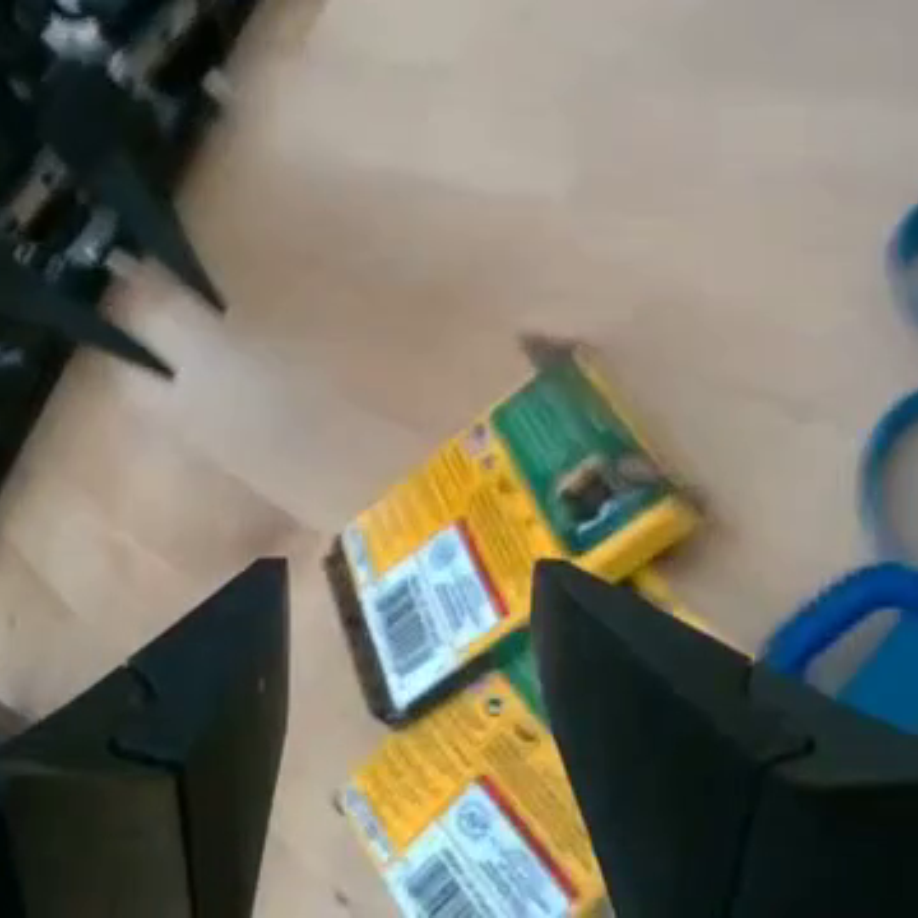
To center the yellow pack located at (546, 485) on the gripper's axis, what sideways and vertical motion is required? Right: 4.6 centimeters, down: 3.3 centimeters.
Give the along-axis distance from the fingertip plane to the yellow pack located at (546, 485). 11.9 centimeters.
